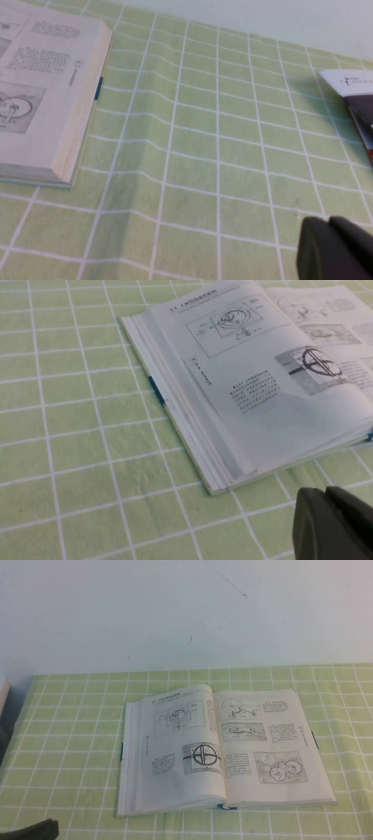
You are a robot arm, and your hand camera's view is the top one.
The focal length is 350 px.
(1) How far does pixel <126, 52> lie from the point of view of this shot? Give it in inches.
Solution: The depth is 17.0 inches.
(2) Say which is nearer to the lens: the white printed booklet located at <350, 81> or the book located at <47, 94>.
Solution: Pretty sure it's the book.
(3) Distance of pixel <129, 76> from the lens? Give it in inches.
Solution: 15.6 inches.
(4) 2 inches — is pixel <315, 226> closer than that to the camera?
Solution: no
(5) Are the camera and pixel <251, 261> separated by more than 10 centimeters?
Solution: yes
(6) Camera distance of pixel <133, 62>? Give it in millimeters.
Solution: It's roughly 419 millimeters from the lens.
